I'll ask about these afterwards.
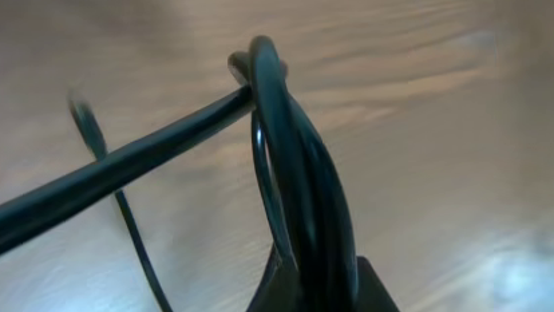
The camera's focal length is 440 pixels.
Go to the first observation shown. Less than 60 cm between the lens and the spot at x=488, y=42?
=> Yes
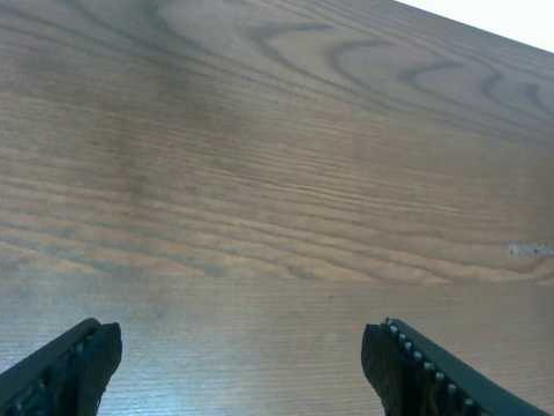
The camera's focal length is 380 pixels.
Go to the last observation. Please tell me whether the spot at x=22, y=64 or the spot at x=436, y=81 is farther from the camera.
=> The spot at x=436, y=81
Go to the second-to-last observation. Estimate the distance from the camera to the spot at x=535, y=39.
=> ~48.4 cm
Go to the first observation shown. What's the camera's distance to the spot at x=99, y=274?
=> ~24.7 cm
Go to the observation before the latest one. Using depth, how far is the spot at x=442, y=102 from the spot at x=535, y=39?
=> ~20.2 cm
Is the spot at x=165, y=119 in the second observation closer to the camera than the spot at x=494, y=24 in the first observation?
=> Yes
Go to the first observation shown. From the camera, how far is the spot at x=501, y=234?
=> ~42.6 cm
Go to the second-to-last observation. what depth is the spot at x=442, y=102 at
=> ~39.2 cm
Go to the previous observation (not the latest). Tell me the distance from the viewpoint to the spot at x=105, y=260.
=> ~24.9 cm
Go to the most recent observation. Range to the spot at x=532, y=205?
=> ~52.8 cm
